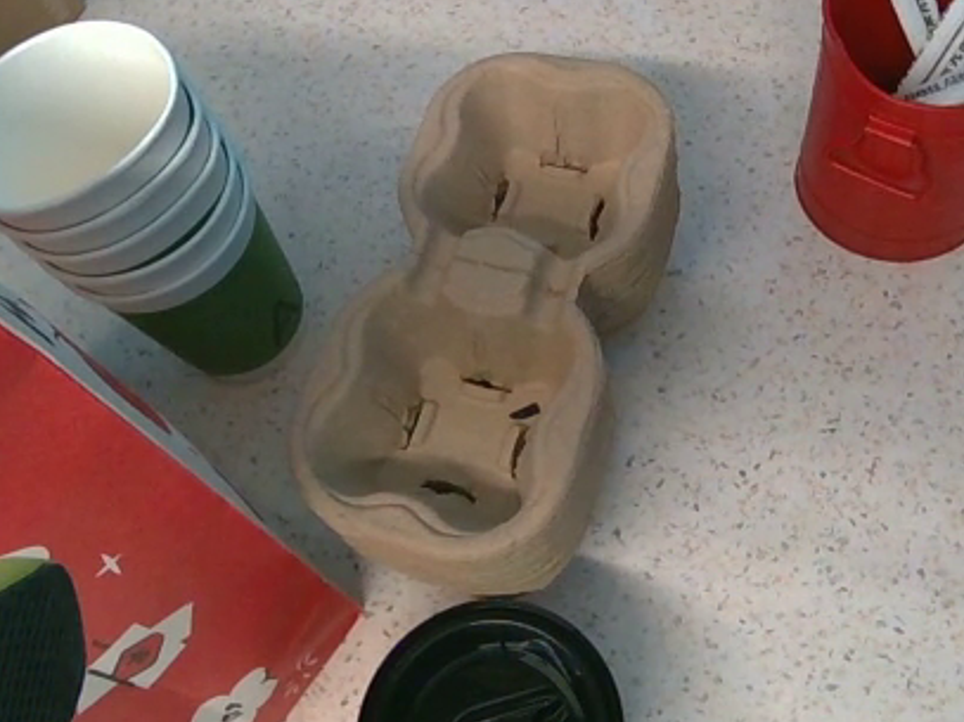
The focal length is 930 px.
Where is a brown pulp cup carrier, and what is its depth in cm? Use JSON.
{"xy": [453, 417], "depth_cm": 36.6}
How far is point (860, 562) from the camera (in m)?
0.369
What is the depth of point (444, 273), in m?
0.358
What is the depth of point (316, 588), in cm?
33.9
